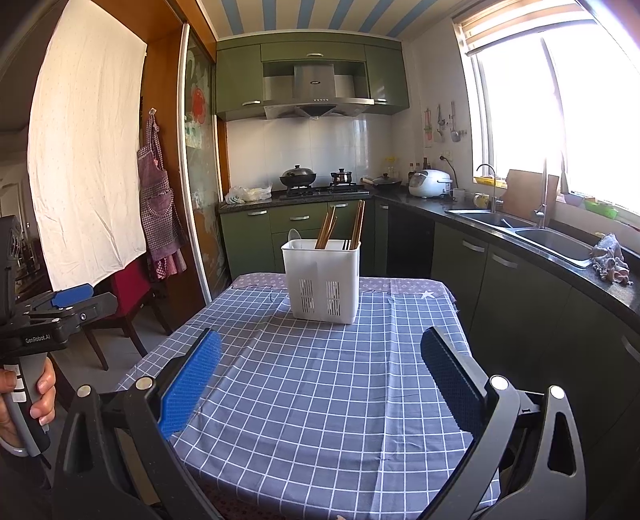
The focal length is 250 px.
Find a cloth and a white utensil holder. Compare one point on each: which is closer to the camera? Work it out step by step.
Cloth: at (312, 419), depth ≈ 27.7 cm
White utensil holder: at (323, 279), depth ≈ 45.1 cm
Compare the depths: 27.7 < 45.1
Closer: cloth
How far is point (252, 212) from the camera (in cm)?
185.4
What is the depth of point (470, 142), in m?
1.329
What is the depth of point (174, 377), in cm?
7.1
